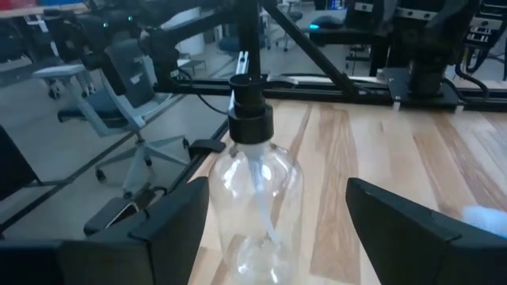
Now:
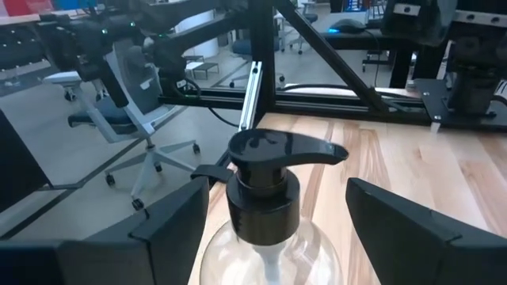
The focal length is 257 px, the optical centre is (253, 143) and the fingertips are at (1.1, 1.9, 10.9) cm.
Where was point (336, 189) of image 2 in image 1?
[312, 155]
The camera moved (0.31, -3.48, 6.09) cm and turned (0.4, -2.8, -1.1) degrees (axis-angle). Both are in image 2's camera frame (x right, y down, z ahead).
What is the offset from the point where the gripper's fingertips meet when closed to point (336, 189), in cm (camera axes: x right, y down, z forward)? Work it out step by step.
In image 1: (312, 155)
Lens distortion: small
With the camera's turn undone = (312, 155) rotated by (-0.4, 2.8, 1.1) degrees = (325, 158)
Disparity in y = 158 - 189 = -31 px
Pixels from centre = 158 - 143 = 15 px
Depth = (focal length * move down - pixels from centre * move ahead) / disparity = (257 * (-3.48) - 15 * 6.09) / (-31) = (-894.36 - 91.35) / (-31) = -985.71 / (-31) = 31.8 cm
Right of the camera = (x - centre x) * depth / focal length = (336 - 253) * 31.8 / 257 = 10.3 cm
Down from the camera = (y - centre y) * depth / focal length = (189 - 143) * 31.8 / 257 = 5.7 cm
From the fingertips = (right, down, depth) - fingertips = (10.3, 5.7, 31.8) - (1.1, 1.9, 10.9) = (9.2, 3.8, 20.9) cm
Would closing now pinch that exact spot? no
